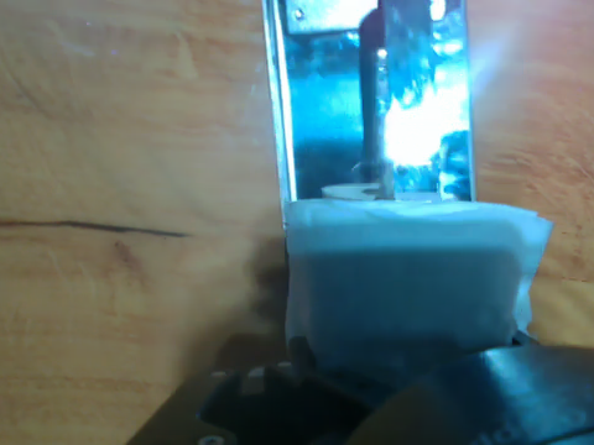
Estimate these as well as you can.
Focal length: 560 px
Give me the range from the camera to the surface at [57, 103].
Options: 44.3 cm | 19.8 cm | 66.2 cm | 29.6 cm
29.6 cm
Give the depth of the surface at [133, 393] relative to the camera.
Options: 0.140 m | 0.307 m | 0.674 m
0.307 m
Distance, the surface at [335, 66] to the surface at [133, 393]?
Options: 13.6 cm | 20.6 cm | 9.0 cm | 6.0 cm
20.6 cm
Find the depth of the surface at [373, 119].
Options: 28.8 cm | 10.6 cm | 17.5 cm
28.8 cm
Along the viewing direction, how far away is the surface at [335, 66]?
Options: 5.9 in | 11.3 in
11.3 in
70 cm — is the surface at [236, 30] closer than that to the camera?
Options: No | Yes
Yes
